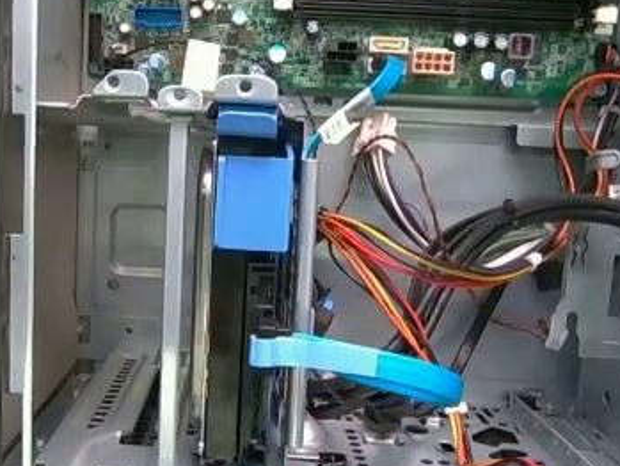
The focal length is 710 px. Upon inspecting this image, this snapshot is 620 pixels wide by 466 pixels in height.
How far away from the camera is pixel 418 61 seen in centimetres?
32.9

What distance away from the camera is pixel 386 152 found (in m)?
0.339

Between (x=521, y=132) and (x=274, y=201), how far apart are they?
0.194 metres

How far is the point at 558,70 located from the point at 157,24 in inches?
7.50

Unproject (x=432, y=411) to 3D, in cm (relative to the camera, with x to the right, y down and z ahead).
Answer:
(5.7, 8.5, 34.3)

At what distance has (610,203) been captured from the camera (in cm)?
28.6

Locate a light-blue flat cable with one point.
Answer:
(361, 365)

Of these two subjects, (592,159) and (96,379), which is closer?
(96,379)

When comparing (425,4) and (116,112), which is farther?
(425,4)

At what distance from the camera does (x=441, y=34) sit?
0.340m

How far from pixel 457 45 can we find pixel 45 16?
0.184m

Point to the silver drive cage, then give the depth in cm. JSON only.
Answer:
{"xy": [116, 340], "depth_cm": 35.5}

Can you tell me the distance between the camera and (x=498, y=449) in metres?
0.316

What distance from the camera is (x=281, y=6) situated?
312mm

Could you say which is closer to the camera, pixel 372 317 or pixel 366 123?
pixel 366 123

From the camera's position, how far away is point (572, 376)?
1.234 feet

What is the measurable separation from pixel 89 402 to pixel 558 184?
24.8 cm

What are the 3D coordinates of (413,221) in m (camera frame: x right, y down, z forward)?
(0.046, -0.005, 0.326)

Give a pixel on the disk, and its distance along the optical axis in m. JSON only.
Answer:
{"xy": [233, 285], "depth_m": 0.205}

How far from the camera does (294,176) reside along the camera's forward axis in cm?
20.7
